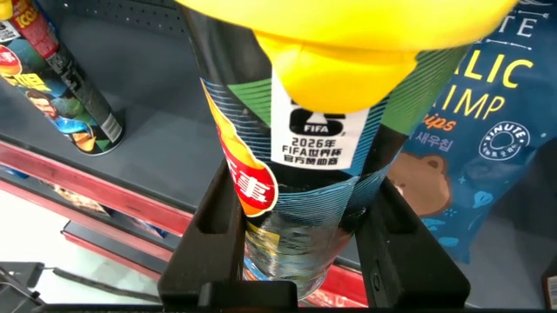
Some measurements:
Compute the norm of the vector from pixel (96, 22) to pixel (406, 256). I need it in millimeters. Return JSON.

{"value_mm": 743}

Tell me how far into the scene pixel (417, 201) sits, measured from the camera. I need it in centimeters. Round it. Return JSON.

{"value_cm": 27}

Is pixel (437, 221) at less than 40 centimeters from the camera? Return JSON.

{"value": true}

